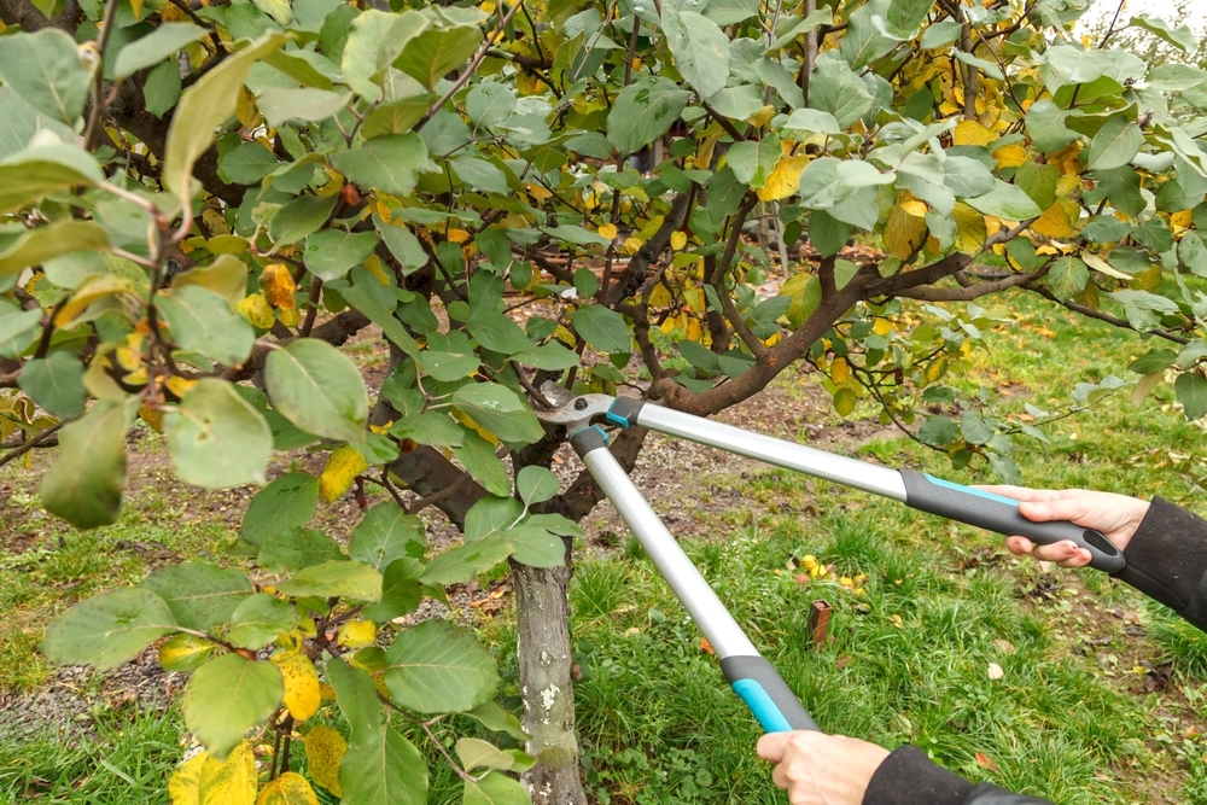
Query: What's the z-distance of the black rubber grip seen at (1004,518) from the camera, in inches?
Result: 41.8 in
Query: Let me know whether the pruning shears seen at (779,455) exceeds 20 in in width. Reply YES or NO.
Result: NO
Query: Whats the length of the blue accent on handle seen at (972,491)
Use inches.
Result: 4.0 in
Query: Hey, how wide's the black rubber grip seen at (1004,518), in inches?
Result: 1.4 in
